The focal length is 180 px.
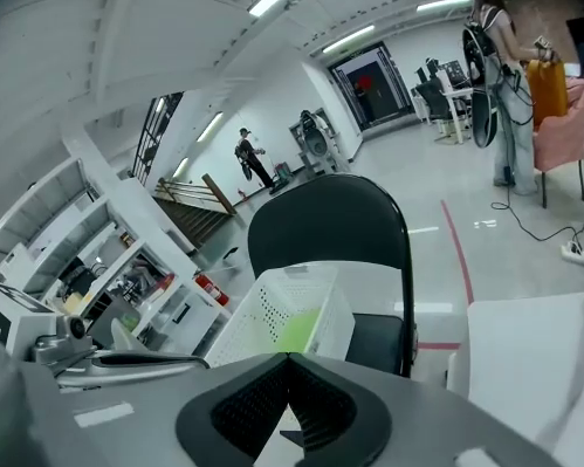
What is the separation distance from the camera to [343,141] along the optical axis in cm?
352.6

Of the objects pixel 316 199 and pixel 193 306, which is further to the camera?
pixel 193 306

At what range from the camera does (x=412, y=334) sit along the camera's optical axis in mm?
279

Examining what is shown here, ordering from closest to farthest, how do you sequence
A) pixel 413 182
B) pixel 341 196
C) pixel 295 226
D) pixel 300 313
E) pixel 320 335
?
pixel 320 335 < pixel 341 196 < pixel 295 226 < pixel 300 313 < pixel 413 182

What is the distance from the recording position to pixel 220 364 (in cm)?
34.4

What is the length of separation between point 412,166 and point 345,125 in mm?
2487

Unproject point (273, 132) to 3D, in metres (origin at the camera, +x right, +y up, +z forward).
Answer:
(-0.422, 2.360, 3.962)

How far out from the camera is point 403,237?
0.916 ft

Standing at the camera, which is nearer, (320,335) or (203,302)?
(320,335)

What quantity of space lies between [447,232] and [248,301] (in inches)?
51.70

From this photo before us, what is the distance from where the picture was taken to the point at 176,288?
117.0cm

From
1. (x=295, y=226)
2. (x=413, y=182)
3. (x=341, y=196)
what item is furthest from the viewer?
(x=413, y=182)

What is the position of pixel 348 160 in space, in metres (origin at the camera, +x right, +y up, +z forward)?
(1.214, 1.611, 3.757)

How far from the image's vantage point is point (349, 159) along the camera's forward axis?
12.246 ft

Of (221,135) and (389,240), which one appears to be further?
(221,135)

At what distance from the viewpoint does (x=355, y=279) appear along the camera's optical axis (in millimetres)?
1138

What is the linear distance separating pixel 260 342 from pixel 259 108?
15.118 feet

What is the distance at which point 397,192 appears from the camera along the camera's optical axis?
1769mm

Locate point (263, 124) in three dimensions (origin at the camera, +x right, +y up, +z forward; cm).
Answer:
(-63.6, 256.6, 391.9)

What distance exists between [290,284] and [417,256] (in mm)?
945

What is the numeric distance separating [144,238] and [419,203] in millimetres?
2263

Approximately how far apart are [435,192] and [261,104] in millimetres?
3902

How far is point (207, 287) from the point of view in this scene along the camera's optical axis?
158.7 centimetres
